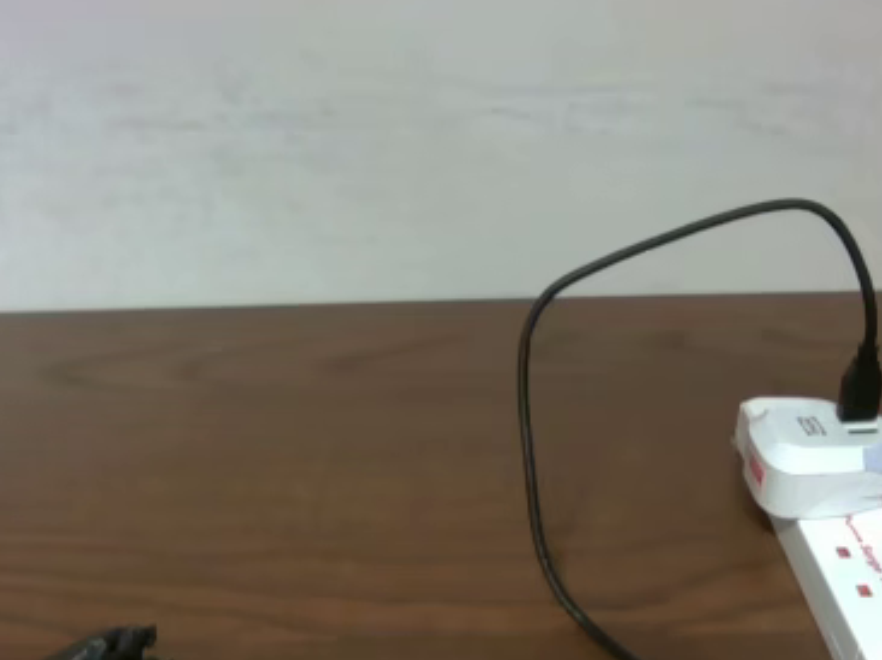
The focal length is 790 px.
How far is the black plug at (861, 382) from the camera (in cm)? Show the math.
Real size ≈ 3.3 cm
Edges: (856, 419), (868, 346)
Size in the image = √((868 − 856)² + (419 − 346)²) = 74 px
Distance = focal length × real size ÷ size in the image = 790 × 3.3 ÷ 74 = 35.2 cm
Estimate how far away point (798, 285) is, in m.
0.62
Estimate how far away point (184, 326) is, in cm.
59.7
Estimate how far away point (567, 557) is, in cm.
35.6
